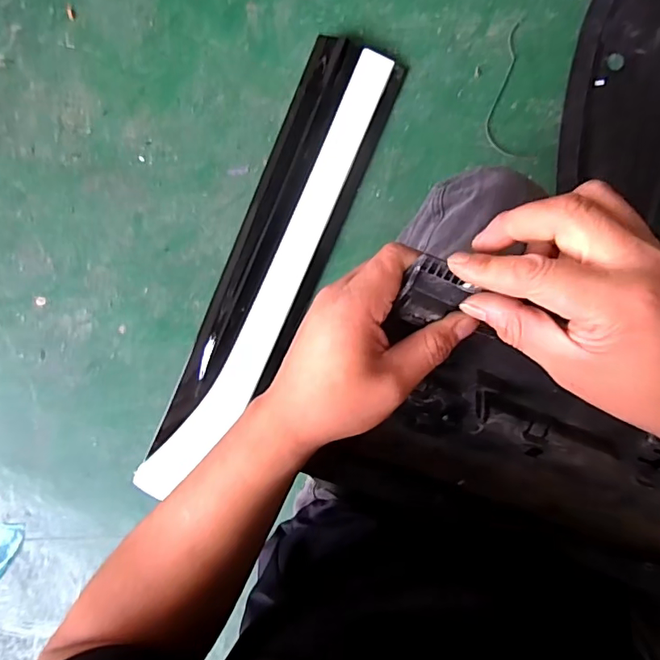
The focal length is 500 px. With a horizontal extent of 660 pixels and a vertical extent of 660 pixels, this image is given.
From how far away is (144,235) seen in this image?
112.3 centimetres

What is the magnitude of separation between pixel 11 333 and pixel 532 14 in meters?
1.326

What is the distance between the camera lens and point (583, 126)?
3.352ft

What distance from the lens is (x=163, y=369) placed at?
1.109 m

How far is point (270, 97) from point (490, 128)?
0.476m

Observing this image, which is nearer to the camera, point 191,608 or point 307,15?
point 191,608

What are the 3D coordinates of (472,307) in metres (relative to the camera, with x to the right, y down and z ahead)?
(0.084, -0.013, 0.296)

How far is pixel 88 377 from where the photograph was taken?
1120 millimetres

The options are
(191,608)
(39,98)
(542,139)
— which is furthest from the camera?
(39,98)

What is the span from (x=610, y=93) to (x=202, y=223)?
2.942 ft

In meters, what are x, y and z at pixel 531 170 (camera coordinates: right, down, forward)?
(0.416, -0.330, 1.039)

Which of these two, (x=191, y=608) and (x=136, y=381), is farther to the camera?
(x=136, y=381)

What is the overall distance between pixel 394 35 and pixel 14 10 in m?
0.880

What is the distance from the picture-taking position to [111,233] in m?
1.132

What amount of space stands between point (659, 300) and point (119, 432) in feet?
3.610

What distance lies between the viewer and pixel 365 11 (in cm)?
108.8

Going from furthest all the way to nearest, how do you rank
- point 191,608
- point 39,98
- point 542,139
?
point 39,98 → point 542,139 → point 191,608

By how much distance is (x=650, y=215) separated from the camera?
1.037 metres

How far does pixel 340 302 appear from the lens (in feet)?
0.962

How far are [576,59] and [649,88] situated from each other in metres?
0.158

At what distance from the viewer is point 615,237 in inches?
9.54

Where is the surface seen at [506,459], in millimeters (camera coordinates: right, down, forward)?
(144, 106, 410)

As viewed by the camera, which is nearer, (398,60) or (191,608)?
(191,608)
